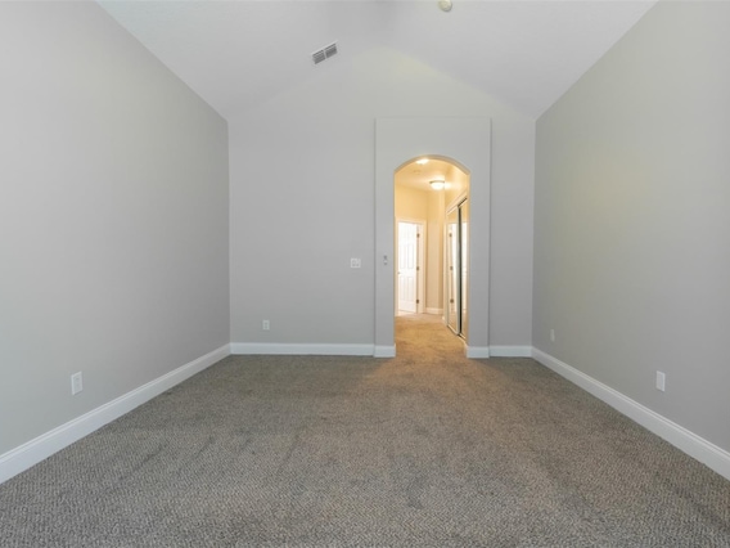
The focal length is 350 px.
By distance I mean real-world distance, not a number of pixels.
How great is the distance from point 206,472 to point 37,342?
1.11 metres

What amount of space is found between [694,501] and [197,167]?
402 cm

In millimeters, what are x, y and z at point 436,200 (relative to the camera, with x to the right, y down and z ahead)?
(1599, -1644, 7688)

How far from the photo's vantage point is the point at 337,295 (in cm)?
395

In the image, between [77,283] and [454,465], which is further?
[77,283]

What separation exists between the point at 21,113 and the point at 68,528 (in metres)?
1.87

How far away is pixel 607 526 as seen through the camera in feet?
4.24

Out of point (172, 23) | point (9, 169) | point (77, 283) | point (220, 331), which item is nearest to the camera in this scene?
point (9, 169)

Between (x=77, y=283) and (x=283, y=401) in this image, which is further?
(x=283, y=401)

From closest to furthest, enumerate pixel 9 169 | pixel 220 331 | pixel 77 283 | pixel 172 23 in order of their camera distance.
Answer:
pixel 9 169 < pixel 77 283 < pixel 172 23 < pixel 220 331

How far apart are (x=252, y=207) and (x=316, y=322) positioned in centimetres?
148

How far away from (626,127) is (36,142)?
137 inches

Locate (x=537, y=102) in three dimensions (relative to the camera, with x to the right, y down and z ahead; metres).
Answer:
(1.73, -1.71, 3.41)

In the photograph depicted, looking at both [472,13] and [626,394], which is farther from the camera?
[472,13]

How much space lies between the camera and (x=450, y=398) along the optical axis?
2645 millimetres

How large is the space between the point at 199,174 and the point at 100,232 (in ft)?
4.40

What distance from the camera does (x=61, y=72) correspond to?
194 cm

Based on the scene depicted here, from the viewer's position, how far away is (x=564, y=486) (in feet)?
5.03

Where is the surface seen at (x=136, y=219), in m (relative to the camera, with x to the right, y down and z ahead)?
(-1.63, -0.39, 2.52)

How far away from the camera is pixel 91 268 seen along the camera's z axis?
2137mm

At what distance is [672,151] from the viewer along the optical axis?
1.91 metres

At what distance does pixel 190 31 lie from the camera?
261 centimetres

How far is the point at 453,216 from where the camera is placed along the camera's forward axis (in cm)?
581
